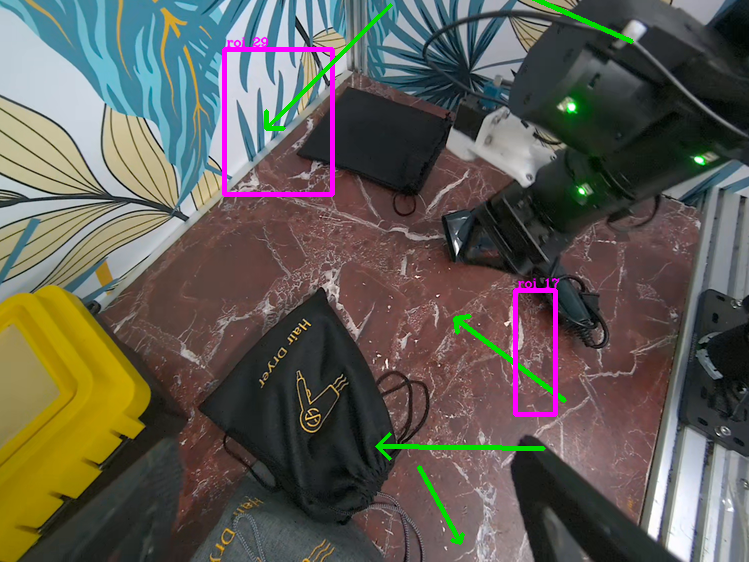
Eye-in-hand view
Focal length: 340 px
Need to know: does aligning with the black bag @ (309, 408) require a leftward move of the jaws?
yes
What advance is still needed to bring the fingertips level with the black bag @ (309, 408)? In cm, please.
about 20.6 centimetres
